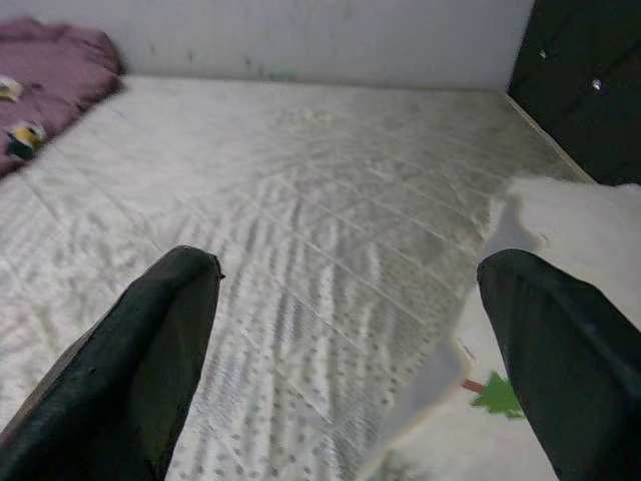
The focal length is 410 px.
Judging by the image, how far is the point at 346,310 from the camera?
56.6cm

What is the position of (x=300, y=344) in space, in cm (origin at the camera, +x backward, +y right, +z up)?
(-51.9, -2.4, -13.5)

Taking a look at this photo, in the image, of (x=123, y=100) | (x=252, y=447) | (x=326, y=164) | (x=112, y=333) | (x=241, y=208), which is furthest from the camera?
(x=123, y=100)

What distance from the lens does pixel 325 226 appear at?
71.3 cm

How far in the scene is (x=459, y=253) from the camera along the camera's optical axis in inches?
26.52

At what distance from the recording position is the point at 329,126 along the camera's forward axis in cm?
104.2

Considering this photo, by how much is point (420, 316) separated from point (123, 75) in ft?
4.029

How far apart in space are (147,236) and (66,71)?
75.4 centimetres

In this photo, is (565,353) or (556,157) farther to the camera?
(556,157)

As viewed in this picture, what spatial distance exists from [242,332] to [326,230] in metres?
0.247

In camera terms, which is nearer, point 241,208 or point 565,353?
point 565,353

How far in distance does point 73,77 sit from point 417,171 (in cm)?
95.7

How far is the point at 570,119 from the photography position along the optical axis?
3.118 ft

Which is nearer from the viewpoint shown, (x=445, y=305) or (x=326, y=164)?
(x=445, y=305)

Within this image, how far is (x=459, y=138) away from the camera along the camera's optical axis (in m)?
1.006

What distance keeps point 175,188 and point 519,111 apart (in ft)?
3.135

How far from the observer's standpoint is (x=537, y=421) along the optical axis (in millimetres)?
81

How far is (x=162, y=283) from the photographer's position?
0.246 ft

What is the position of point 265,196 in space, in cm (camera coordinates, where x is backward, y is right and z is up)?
(-78.3, -10.4, 8.0)

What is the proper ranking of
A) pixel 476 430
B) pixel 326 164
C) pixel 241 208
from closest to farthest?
1. pixel 476 430
2. pixel 241 208
3. pixel 326 164

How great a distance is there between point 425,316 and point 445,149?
1.740ft

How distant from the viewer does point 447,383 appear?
1.159 feet

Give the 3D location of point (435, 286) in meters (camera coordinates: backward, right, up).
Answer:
(-0.611, 0.173, -0.072)
